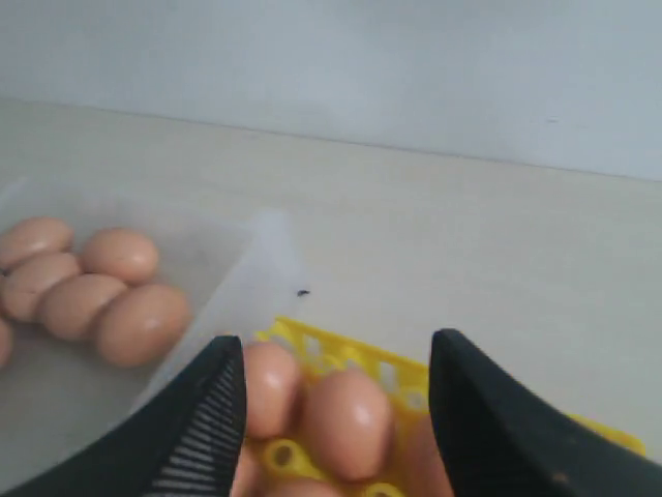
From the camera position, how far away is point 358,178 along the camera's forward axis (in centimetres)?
43.7

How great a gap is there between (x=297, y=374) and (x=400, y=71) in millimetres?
263

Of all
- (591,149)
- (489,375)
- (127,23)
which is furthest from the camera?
(127,23)

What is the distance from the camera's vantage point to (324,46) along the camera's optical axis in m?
0.419

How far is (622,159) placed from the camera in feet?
1.259

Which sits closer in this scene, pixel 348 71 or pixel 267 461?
pixel 267 461

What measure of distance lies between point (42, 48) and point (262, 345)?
1.624ft

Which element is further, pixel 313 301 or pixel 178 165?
pixel 178 165

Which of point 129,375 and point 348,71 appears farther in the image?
point 348,71

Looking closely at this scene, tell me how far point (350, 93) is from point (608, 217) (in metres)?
0.225

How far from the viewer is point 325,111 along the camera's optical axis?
46.8 cm

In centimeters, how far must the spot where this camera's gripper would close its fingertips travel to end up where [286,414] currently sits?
13.3

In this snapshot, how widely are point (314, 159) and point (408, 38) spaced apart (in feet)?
0.441

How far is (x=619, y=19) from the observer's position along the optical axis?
0.320 meters

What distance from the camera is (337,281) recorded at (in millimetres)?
362

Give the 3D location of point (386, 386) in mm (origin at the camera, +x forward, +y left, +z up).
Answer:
(276, -31, -85)

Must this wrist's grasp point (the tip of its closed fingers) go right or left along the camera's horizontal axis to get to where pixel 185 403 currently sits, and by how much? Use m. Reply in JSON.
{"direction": "left", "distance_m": 0.026}

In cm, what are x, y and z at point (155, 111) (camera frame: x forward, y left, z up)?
(56.7, 19.2, 13.0)

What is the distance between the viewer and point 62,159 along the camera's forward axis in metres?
0.531

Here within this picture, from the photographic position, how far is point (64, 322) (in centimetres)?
31.9

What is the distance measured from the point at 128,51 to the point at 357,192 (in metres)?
0.283

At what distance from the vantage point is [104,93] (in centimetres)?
58.0

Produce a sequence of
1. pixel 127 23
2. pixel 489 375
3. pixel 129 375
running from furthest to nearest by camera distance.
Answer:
pixel 127 23
pixel 129 375
pixel 489 375

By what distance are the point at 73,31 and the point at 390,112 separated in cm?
34.1

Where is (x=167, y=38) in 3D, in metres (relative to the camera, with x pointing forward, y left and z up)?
(0.484, 0.153, 0.179)

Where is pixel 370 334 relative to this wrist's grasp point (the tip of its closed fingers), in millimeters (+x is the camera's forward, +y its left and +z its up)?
(206, -25, -34)

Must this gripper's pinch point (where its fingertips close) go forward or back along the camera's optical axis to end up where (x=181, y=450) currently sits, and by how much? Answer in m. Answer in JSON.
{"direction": "back", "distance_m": 0.045}
